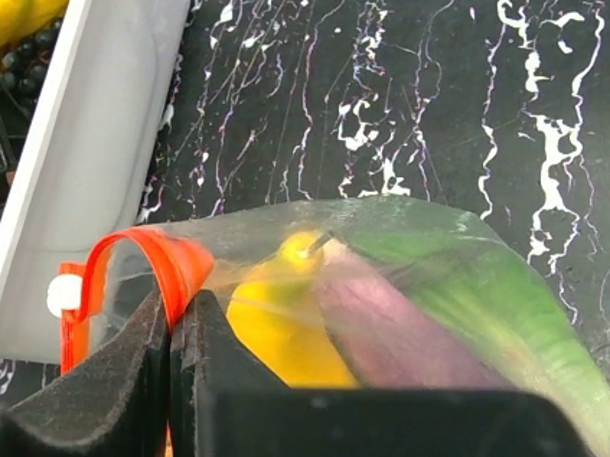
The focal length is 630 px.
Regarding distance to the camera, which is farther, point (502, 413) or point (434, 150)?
point (434, 150)

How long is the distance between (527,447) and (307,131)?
45.6 cm

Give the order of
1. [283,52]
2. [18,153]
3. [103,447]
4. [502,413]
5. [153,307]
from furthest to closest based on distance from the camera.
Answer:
[283,52]
[18,153]
[153,307]
[103,447]
[502,413]

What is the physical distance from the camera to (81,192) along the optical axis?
0.44 metres

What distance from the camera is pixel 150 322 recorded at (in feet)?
0.39

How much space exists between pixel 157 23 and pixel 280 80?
0.401ft

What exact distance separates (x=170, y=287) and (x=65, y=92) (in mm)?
343

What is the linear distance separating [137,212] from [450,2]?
0.967 feet

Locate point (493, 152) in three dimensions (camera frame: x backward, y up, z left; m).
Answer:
(-0.414, 0.048, -0.116)

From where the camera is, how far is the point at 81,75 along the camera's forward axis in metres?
0.43

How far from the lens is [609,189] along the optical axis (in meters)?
0.38

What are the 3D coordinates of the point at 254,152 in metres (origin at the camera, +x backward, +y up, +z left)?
(-0.498, 0.061, 0.042)

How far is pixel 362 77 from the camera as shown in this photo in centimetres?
47.7

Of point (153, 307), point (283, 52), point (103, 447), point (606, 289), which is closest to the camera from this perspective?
point (103, 447)

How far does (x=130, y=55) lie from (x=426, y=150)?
244 millimetres

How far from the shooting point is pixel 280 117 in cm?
49.9

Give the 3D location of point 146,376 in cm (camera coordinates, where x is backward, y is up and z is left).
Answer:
(-9.6, -2.3, 2.5)

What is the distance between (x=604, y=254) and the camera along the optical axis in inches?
14.49

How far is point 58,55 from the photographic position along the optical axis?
417 millimetres

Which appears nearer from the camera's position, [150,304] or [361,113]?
[150,304]

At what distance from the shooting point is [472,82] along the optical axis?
437mm

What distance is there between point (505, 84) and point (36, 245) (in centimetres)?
32.8
